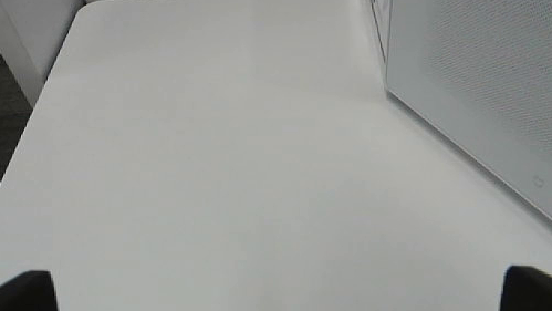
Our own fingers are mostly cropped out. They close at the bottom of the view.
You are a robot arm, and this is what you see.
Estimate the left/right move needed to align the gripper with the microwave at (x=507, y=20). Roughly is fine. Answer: right: 0.15 m
